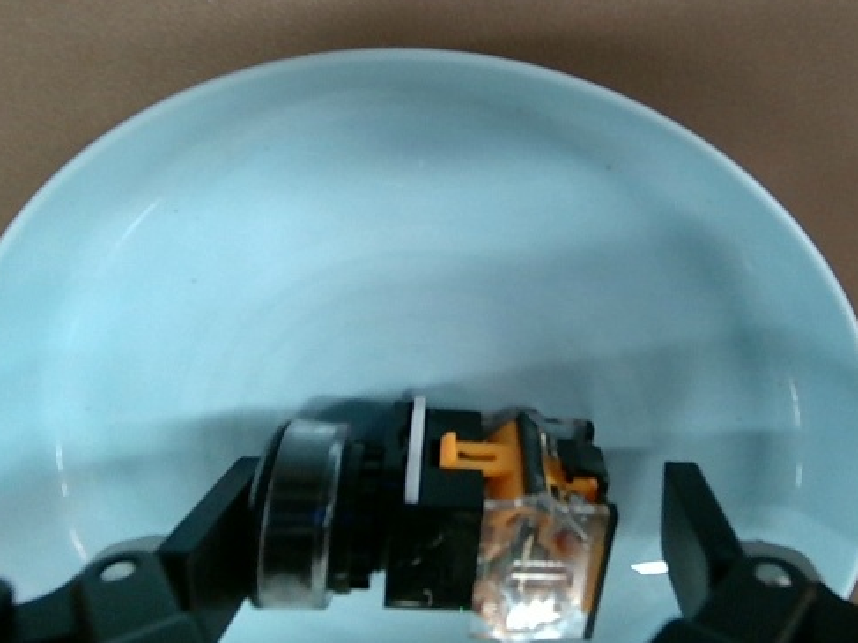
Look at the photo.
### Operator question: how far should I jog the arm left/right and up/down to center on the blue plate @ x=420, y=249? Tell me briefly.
About 0.4 in left and 2.3 in up.

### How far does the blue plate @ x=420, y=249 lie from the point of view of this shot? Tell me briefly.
It's roughly 5.4 in from the lens.

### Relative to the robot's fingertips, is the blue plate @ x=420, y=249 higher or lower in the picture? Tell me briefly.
The blue plate @ x=420, y=249 is higher in the picture.

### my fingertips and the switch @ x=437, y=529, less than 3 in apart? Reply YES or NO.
YES.

